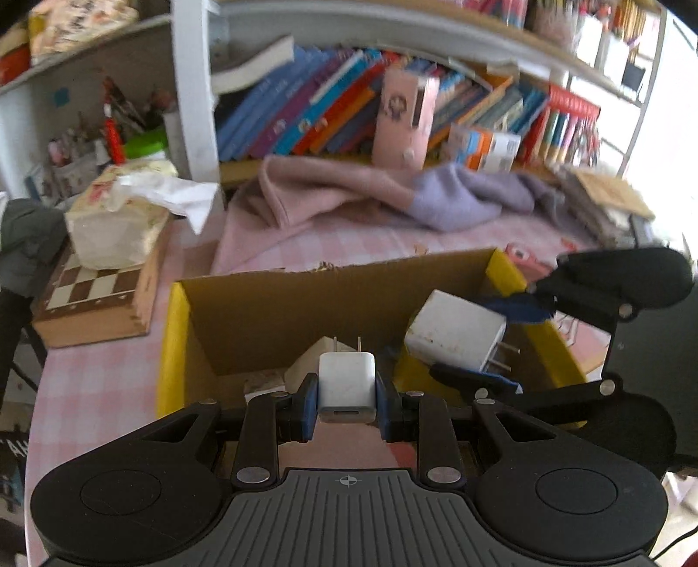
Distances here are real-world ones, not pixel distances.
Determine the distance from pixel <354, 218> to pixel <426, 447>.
397 millimetres
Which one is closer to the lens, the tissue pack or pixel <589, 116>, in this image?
the tissue pack
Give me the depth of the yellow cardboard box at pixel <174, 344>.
160 millimetres
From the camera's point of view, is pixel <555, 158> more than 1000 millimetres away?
nope
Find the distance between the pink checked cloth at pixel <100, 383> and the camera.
239 millimetres
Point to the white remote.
I can't find the white remote in this picture.
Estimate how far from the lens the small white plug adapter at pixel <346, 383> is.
129 millimetres
